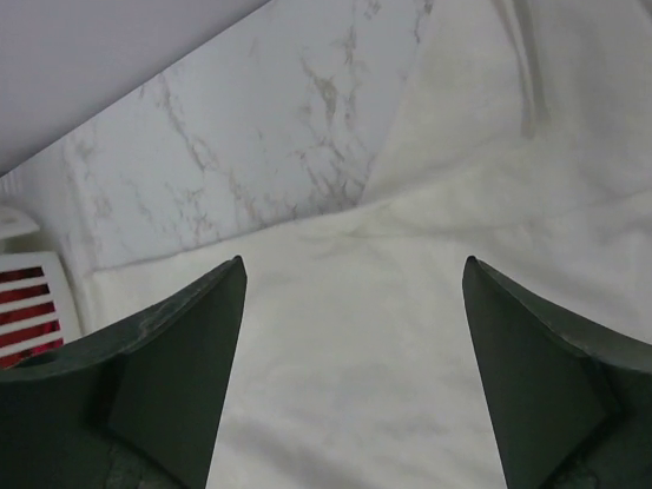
Would a 20 cm advance of the TCP along its approach vector fall short of the cloth at (551, 153)? no
How far should you strafe to line up with the cloth at (551, 153), in cm? Use a full sentence. The lateral offset of the cloth at (551, 153) from the gripper fingertips is 10.6 cm right.
